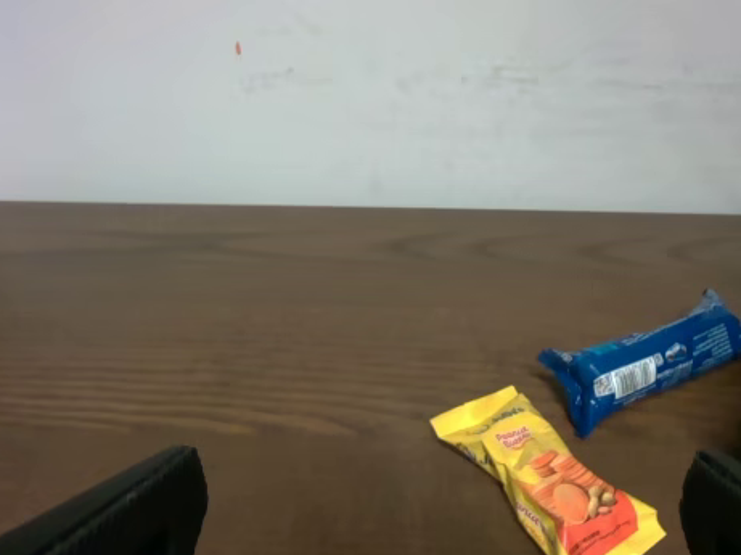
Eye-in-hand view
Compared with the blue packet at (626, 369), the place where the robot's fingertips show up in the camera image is lower.
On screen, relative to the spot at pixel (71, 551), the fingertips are higher.
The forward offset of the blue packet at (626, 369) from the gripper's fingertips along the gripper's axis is 19.1 cm.
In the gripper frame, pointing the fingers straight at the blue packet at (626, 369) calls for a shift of 11.3 cm to the right and 10.9 cm down.
